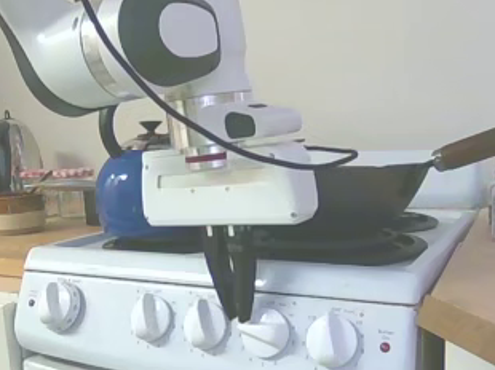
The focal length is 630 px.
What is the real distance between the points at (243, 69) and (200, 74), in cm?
7.3
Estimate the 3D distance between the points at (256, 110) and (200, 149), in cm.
6.6
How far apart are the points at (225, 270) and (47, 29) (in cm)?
28.0
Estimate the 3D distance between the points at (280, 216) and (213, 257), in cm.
10.2
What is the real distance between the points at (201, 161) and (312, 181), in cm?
10.5
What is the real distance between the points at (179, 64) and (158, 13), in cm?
4.3
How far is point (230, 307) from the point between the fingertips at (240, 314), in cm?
1.5
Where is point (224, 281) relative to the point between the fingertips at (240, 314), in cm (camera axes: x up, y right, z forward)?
3.5, -1.6, -0.9
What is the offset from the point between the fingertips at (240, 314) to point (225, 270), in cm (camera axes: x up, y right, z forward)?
4.6, -1.5, -1.1
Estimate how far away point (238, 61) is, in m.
0.591
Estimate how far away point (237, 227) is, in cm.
60.8
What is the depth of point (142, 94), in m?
0.533
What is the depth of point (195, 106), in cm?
57.7
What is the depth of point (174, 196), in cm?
64.5
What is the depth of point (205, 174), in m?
0.617
